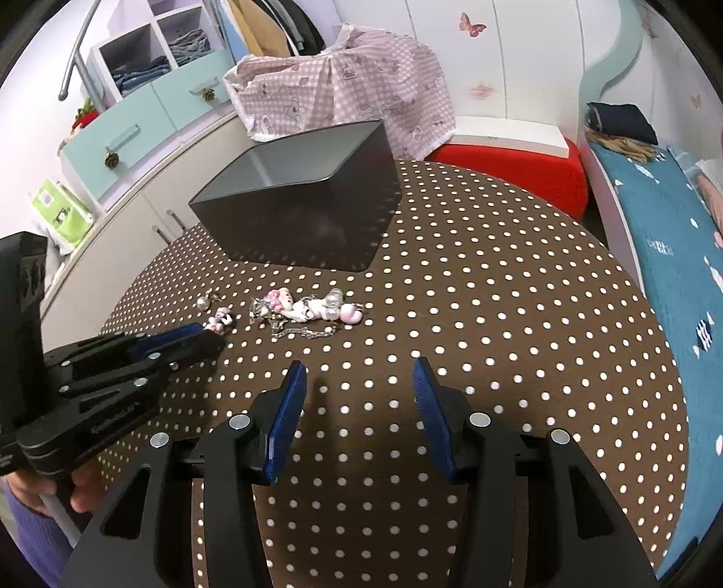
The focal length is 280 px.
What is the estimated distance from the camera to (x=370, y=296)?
166mm

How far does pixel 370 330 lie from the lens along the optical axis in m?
0.151

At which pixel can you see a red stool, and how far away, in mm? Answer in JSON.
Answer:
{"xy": [519, 172], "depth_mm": 910}

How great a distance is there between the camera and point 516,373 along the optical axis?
0.113 m

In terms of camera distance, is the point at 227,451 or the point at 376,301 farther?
the point at 376,301

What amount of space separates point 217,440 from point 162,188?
905mm

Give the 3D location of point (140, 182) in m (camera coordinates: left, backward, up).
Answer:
(0.647, -0.597, 0.357)

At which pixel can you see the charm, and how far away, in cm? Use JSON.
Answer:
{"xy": [221, 320], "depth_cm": 18.5}

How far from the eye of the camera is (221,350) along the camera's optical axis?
0.571 feet

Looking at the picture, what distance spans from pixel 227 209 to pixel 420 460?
191 millimetres

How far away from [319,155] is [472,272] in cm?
11.6

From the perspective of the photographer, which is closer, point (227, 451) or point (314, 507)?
point (227, 451)

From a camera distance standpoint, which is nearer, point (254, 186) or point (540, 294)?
point (540, 294)

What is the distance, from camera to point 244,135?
84.6 cm

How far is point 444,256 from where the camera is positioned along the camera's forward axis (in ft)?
0.550

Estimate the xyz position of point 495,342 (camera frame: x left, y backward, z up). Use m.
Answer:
(-0.069, -0.125, -0.020)

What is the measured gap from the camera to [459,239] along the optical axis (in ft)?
0.565

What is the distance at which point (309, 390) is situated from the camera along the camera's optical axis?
0.458 feet

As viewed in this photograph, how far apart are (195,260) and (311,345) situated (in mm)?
197
